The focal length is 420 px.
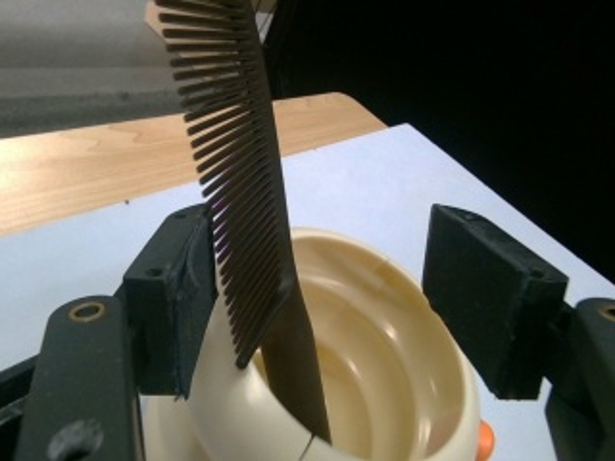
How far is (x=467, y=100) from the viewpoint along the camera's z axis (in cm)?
116.4

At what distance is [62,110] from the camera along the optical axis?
4.198 ft

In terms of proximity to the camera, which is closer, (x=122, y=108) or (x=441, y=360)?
(x=441, y=360)

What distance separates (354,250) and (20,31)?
185.1 centimetres

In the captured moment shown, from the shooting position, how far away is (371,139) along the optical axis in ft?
1.558

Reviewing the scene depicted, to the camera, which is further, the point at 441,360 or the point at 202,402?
the point at 441,360

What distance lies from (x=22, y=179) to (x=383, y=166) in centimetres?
32.4

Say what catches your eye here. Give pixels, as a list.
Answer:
- dark brown comb [241,181]

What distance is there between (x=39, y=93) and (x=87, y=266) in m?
1.389

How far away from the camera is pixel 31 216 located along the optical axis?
248 millimetres

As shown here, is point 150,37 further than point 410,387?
Yes

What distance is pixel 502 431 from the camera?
26.4 cm

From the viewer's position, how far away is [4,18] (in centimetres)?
147.9

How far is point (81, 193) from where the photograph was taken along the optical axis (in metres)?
0.276

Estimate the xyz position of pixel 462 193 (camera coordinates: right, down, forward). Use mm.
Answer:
(169, -41, 472)

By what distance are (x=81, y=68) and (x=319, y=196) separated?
1.512m

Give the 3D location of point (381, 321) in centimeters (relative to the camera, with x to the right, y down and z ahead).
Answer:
(3.1, 3.8, 17.8)

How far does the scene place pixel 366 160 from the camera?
436mm
